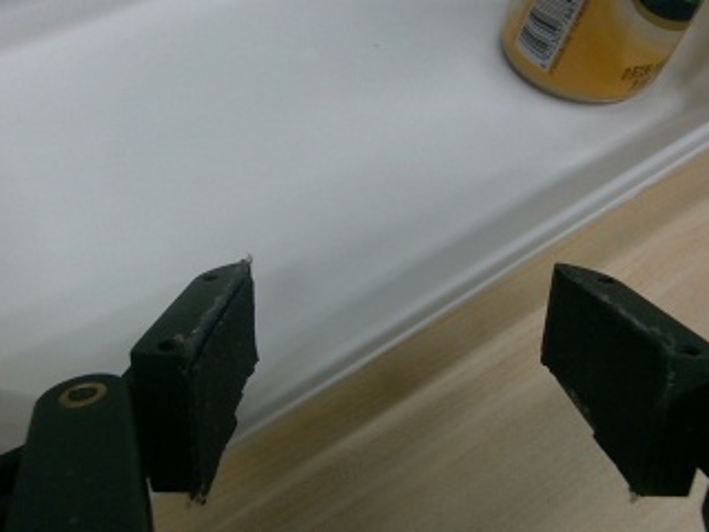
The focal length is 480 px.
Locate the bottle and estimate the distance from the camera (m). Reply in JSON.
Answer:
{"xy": [594, 43], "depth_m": 0.159}

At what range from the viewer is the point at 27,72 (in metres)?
0.184

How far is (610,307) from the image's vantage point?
77 mm

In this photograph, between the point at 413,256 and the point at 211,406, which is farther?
the point at 413,256

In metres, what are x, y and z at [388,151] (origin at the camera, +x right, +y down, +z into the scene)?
(0.012, -0.040, 0.167)

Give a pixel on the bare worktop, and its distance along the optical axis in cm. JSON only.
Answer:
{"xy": [665, 222], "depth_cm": 15.6}

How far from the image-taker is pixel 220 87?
181 mm

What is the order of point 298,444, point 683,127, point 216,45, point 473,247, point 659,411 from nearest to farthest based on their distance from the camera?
point 659,411, point 298,444, point 473,247, point 683,127, point 216,45

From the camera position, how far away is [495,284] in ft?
0.479

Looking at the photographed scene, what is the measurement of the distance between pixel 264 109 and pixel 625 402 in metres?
0.149

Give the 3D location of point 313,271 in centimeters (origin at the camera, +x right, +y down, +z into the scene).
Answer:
(-1.2, 0.2, 14.6)

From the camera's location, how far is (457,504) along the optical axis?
118 millimetres

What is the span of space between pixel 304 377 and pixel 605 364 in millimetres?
73

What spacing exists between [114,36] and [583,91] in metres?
0.182

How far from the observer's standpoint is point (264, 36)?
19.3cm

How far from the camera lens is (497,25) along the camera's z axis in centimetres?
19.8

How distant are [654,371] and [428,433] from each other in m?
0.069

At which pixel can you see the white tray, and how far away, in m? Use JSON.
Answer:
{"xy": [111, 167], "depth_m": 0.164}

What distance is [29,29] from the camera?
0.191 m

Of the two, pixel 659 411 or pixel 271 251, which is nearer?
pixel 659 411
